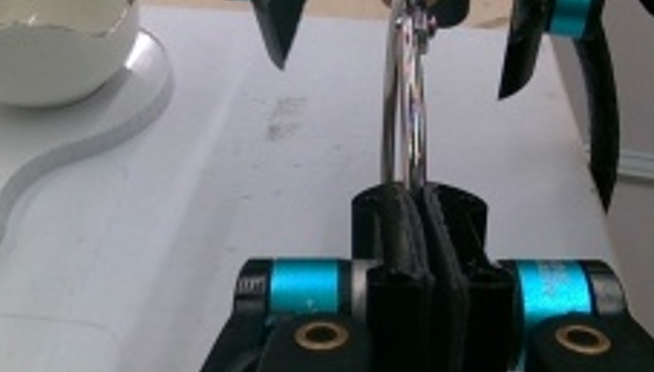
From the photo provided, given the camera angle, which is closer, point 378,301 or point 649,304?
point 378,301

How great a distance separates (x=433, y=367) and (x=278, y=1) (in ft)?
0.429

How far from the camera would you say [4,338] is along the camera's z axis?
32.1 centimetres

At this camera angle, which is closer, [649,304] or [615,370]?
[615,370]

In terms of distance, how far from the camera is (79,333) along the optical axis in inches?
12.75

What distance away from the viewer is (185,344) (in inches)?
12.59

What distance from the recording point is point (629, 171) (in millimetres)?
1356

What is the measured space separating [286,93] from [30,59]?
17.4cm

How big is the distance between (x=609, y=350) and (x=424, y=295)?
0.078 ft

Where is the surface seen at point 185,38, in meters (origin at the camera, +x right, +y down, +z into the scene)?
(-0.115, -0.120, 0.524)

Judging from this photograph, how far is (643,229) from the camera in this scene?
1.259 meters

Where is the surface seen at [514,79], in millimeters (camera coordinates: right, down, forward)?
(51, -29, 170)

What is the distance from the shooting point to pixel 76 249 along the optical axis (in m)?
0.364

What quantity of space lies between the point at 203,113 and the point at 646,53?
5.243ft

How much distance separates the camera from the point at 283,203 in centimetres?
39.3

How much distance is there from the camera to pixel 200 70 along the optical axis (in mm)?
491

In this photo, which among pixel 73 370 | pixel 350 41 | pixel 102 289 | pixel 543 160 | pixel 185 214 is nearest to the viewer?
pixel 73 370
